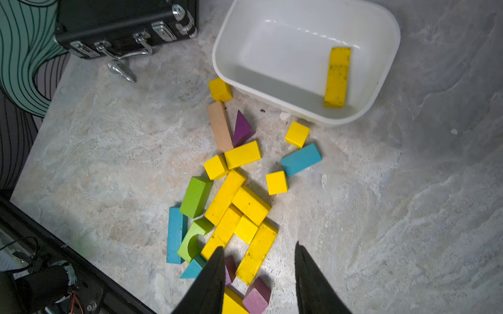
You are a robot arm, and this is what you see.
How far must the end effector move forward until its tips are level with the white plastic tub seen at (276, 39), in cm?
Something like 31.8 cm.
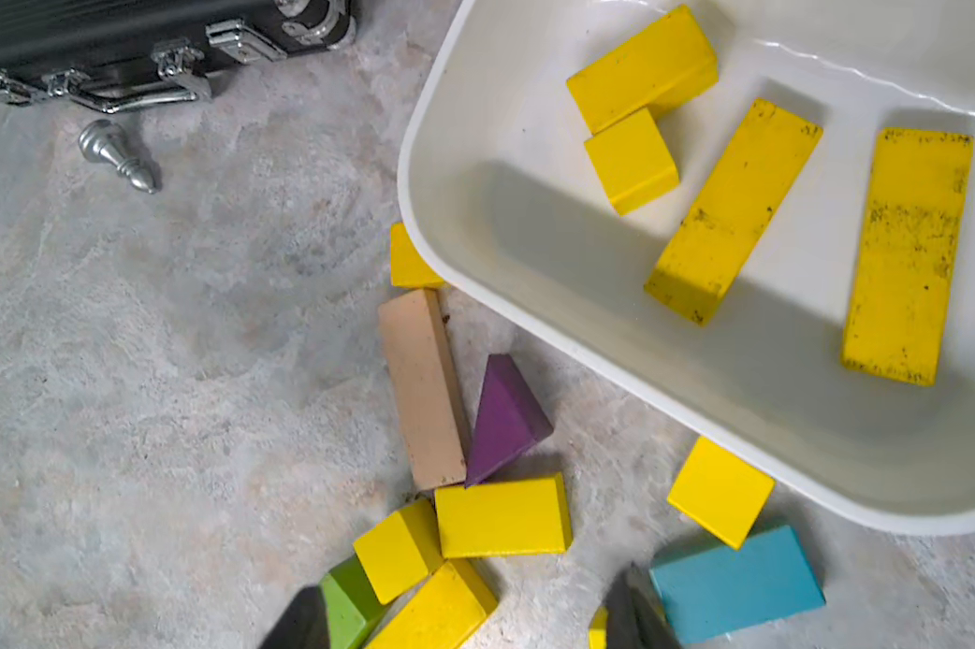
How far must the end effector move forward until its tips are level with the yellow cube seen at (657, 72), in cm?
Something like 21.7 cm.
